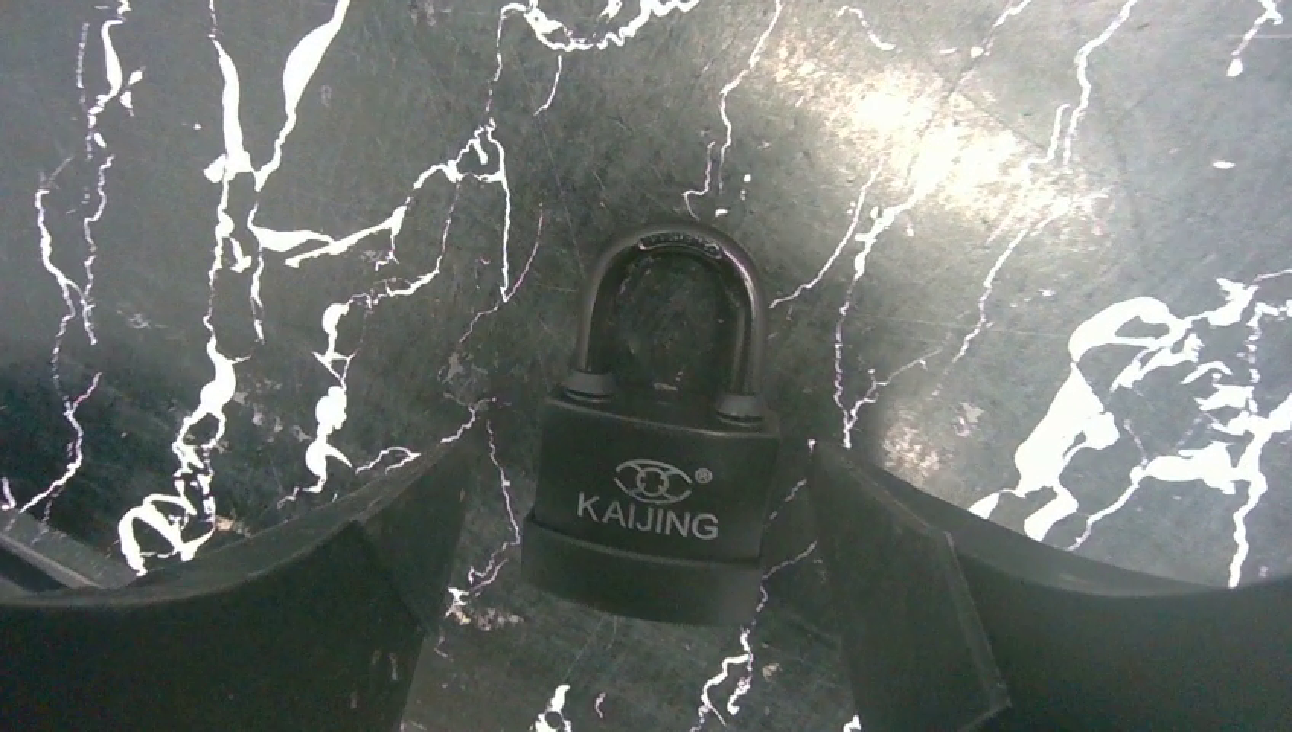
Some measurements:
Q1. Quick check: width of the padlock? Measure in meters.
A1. approx. 0.052 m

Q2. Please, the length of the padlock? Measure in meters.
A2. approx. 0.087 m

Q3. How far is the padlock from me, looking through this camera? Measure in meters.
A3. approx. 0.141 m

